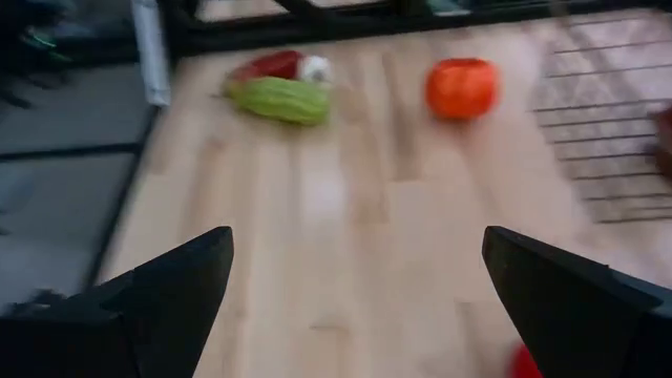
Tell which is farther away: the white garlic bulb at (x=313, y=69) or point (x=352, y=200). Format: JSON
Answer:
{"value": "white garlic bulb at (x=313, y=69)"}
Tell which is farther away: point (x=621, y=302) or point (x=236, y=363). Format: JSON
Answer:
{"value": "point (x=236, y=363)"}
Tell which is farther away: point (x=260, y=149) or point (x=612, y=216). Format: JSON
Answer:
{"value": "point (x=260, y=149)"}
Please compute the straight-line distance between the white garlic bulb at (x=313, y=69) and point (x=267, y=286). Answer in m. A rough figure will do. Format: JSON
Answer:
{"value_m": 0.26}
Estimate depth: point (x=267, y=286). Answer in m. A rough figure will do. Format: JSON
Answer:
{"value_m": 0.30}
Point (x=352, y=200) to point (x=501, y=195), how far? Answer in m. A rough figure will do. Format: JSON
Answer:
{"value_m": 0.15}
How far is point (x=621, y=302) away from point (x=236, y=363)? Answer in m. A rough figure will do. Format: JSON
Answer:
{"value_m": 0.27}
